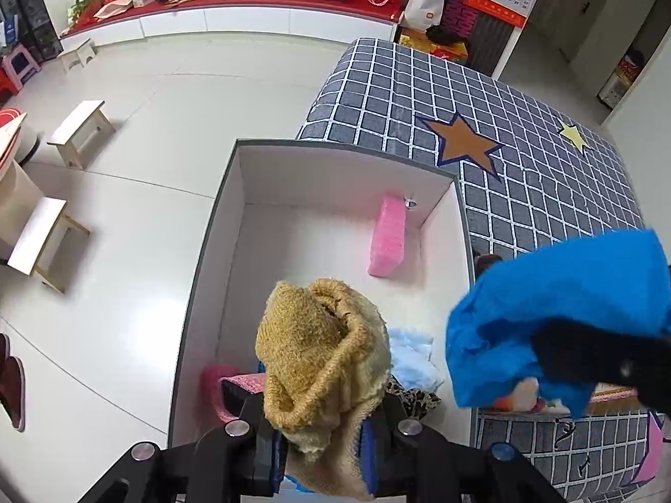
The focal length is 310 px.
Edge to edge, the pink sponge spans 3 cm.
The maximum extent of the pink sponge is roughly 9 cm.
